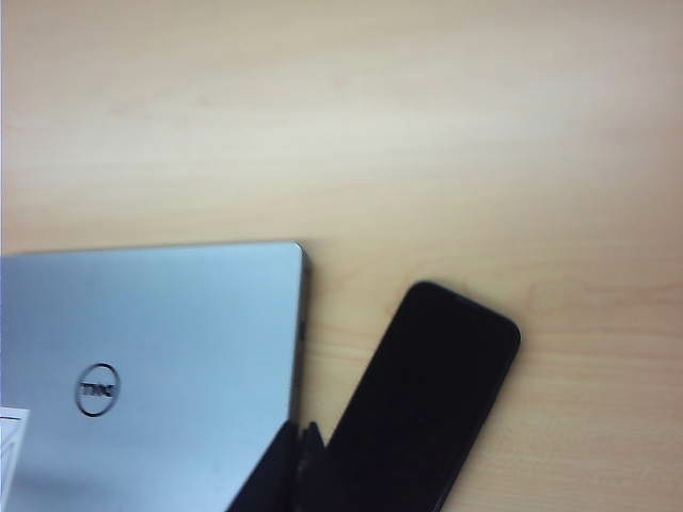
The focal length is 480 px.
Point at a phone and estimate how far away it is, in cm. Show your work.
Position in the image: (401, 442)
Edge pixels: (362, 380), (475, 436)
Apparent size = √((475 − 362)² + (436 − 380)²) = 126 px
Physical size ≈ 7.8 cm
Distance = focal length × physical size ÷ apparent size = 480 × 7.8 ÷ 126 = 29.7 cm
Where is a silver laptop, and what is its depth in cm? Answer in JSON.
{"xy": [151, 360], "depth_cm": 37.1}
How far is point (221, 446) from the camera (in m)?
0.334
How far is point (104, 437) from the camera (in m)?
0.363
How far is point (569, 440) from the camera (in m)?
0.291
